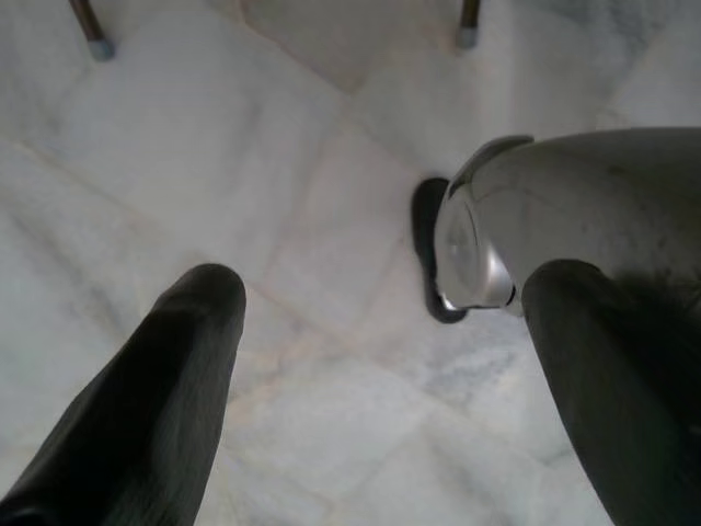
The range from the camera to the point at (325,480) is 25.4 in.
The z-distance from the camera to the point at (443,106) is 22.2 in.
Seen from the camera, the point at (16,372) lies at a depth of 25.1 in.
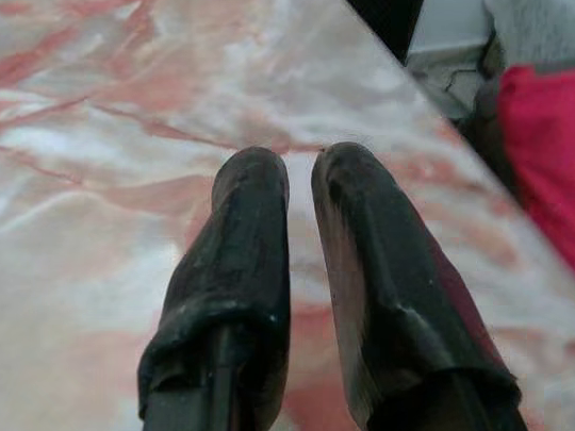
The range from the camera to the point at (329,15) is 14.1 in.
The z-distance from the camera to the point at (89,99) is 10.5 in.
Seen from the camera, the point at (560,416) lies at a depth of 6.6 in.
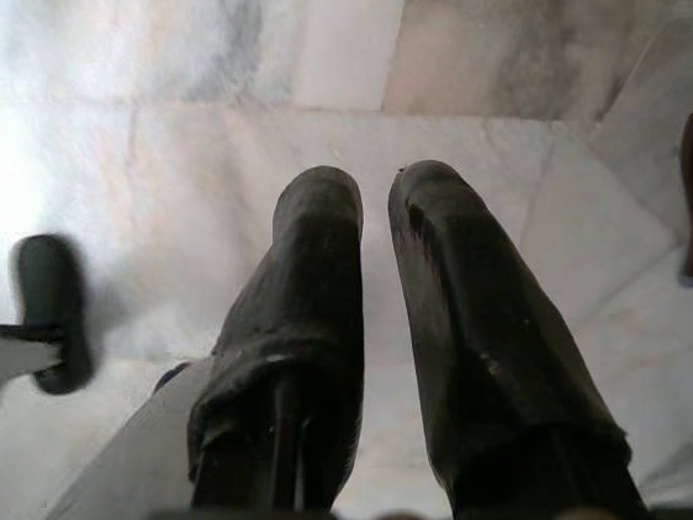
The range from the camera to the point at (220,3) is 23.9 in.
The z-distance from the camera to the point at (504,37) is 25.6 in.
Seen from the camera, the point at (236,500) lies at a depth of 2.8 in.
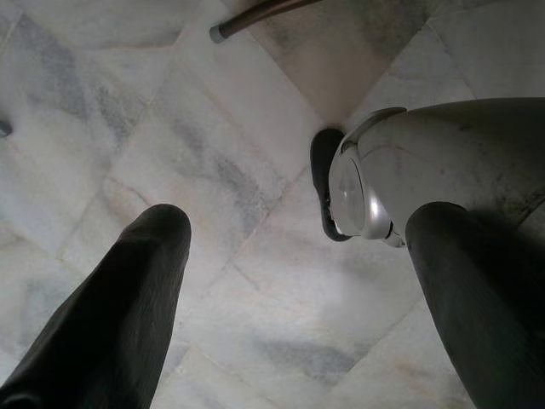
The range from the camera to the point at (402,372) is 26.6 in.
The z-distance from the camera to the point at (309,354) is 26.7 in.
Seen from the camera, the point at (287,222) lies at a depth of 24.8 in.
